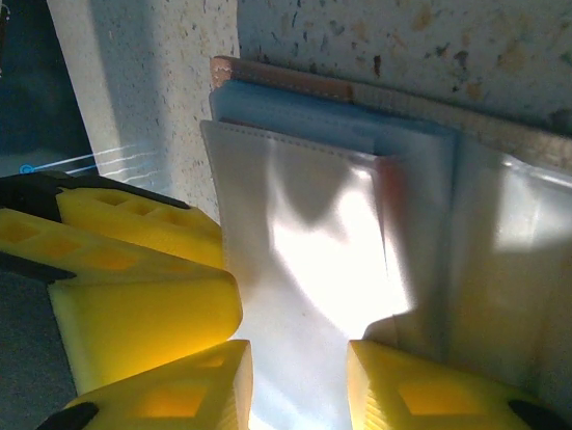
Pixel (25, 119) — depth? 0.57 m
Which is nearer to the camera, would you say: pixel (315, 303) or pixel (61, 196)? pixel (315, 303)
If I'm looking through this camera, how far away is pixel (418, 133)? 0.06 m
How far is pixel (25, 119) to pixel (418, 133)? 0.65 m
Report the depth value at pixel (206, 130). 0.10 m
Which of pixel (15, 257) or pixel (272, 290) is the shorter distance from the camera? pixel (15, 257)
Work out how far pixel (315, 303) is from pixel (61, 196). 0.08 m
